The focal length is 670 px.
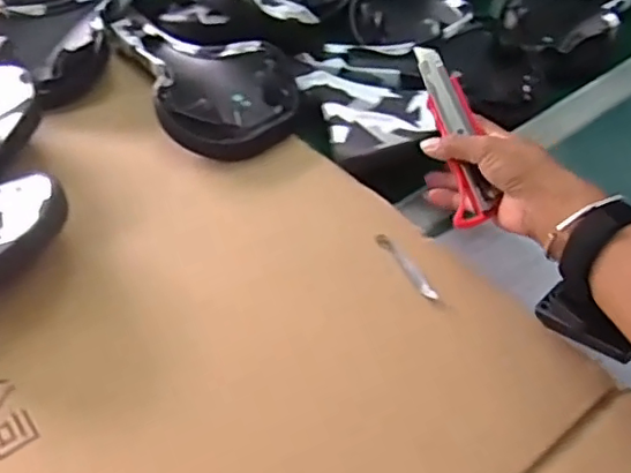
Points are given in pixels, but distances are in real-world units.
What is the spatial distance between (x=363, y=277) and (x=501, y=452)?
0.16 m

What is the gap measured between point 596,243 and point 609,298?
34 mm

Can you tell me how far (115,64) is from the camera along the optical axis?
0.74 metres

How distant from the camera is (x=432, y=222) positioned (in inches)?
22.51

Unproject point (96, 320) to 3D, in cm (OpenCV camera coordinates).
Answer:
(-16.1, 6.1, 49.9)

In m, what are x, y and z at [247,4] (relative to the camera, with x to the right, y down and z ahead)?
(-0.069, -0.238, 0.684)

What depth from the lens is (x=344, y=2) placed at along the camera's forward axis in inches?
31.99

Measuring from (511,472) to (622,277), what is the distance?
0.448ft

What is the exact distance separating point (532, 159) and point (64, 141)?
42.7 centimetres

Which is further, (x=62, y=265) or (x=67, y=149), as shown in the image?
(x=67, y=149)

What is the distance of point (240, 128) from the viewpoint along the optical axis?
24.42 inches

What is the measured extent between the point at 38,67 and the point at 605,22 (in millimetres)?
623

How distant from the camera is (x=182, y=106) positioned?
61.6 centimetres

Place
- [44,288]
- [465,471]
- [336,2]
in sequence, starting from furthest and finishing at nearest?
[336,2] > [44,288] > [465,471]

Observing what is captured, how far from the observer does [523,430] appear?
42.4 cm

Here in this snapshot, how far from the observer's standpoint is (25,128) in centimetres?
60.1

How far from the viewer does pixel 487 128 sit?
531 millimetres

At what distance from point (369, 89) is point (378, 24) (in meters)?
0.13

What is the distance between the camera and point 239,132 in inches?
24.42

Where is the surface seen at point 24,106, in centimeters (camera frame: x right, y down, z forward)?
(-25.9, -11.6, 60.5)

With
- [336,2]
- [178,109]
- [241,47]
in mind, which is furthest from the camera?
[336,2]

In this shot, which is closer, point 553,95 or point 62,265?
point 62,265

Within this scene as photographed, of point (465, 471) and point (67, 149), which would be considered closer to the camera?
point (465, 471)
